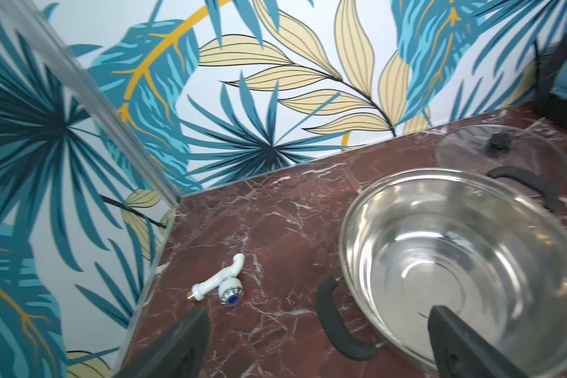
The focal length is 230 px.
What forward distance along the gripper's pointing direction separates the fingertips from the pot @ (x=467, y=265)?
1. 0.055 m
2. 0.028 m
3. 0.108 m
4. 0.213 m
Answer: 4. 0.213 m
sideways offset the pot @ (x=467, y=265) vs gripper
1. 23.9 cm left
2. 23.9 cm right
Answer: 2. 23.9 cm right
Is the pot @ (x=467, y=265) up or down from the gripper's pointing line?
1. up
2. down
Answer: 2. down
